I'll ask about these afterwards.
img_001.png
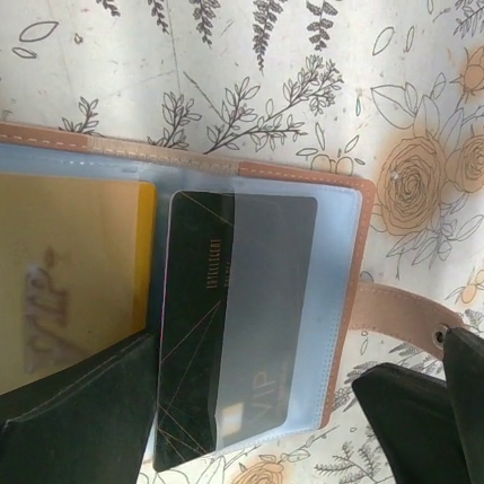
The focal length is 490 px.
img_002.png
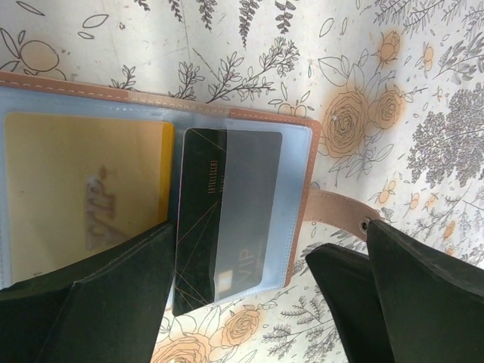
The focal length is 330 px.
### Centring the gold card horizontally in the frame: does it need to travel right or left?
Right

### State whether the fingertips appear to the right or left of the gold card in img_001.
Right

